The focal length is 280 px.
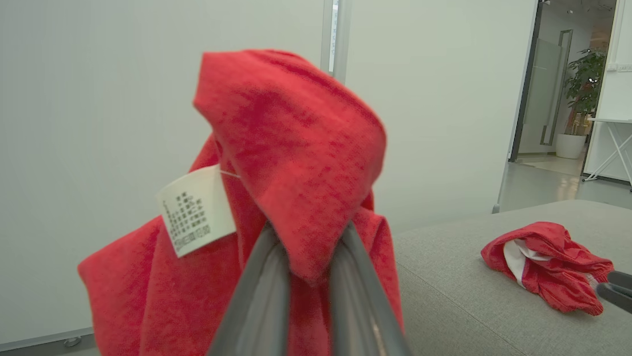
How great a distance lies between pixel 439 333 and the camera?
50.3 cm

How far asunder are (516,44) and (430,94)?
0.580 meters

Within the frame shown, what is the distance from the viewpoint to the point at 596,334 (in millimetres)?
409

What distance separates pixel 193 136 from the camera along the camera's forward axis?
687 millimetres

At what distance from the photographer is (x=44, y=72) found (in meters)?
0.511

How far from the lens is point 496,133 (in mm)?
1302

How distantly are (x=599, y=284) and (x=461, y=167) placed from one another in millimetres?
817

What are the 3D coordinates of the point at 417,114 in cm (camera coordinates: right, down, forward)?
(37.1, -23.6, 104.0)

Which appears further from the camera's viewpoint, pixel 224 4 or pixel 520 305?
pixel 224 4

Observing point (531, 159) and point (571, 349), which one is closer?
point (571, 349)

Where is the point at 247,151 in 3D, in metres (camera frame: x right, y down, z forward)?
(-0.020, -0.008, 0.080)

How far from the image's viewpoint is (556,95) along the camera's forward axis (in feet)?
13.390

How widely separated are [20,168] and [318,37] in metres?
0.784

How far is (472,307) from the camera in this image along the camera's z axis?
1.612 ft

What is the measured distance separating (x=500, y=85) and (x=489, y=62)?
0.431ft

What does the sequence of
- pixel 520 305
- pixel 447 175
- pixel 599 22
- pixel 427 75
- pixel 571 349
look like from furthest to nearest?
pixel 599 22 > pixel 447 175 > pixel 427 75 > pixel 520 305 > pixel 571 349

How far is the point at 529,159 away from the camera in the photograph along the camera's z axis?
4.192 meters

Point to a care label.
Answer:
[196,208]
